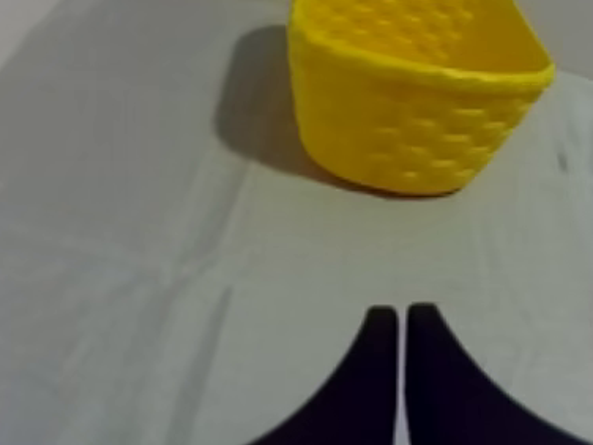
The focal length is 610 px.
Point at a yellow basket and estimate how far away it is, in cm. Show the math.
Position in the image: (384, 114)
Opposite edges: (289, 47), (530, 102)
Apparent size = √((530 - 289)² + (102 - 47)²) = 247 px
Actual size ≈ 16.7 cm
Depth = focal length · actual size / apparent size = 610 · 16.7 / 247 = 41.2 cm
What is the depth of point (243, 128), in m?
0.474
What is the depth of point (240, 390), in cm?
30.0
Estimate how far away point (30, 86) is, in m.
0.452
